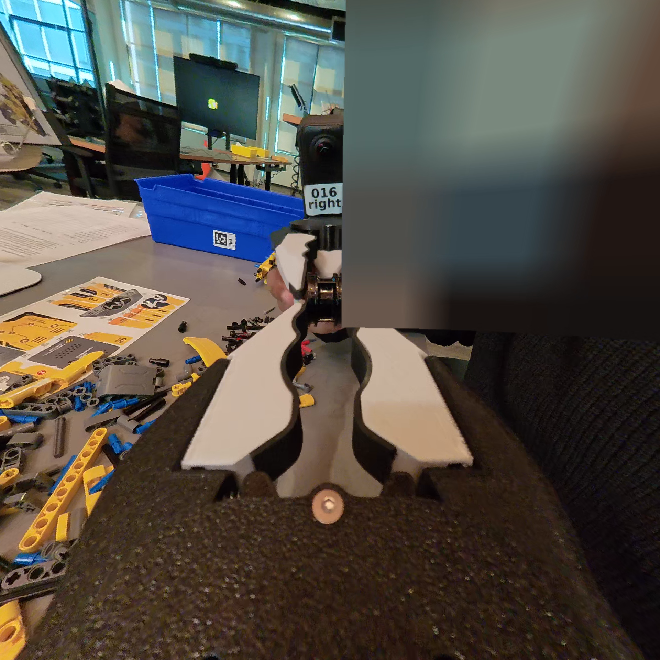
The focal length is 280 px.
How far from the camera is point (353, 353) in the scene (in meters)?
0.110

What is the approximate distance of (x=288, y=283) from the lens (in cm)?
16.1

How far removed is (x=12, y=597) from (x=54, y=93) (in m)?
2.863

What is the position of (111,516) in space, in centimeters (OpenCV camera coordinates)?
(-4.2, 3.6, 5.4)

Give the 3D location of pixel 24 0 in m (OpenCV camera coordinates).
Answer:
(-5.143, -5.542, 4.658)

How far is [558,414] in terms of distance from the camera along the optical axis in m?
0.201

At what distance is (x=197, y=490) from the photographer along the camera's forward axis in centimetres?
5.8

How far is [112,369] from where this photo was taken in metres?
0.220

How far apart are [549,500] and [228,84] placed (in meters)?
6.793

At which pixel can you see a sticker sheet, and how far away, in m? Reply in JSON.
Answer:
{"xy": [89, 321], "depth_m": 0.297}

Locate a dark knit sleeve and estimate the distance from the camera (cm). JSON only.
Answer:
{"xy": [571, 428], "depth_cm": 19.0}

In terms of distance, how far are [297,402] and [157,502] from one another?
0.037 m

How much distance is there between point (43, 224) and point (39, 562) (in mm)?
572

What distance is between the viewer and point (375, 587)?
4.2cm

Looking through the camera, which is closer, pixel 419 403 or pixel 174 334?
pixel 419 403

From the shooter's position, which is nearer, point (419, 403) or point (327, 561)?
point (327, 561)

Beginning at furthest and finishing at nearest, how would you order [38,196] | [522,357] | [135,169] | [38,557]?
[135,169] > [38,196] > [522,357] > [38,557]

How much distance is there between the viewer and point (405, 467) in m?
0.064

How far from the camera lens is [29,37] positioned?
4853 mm

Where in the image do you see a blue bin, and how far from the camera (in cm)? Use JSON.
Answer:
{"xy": [200, 210], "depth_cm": 48.0}
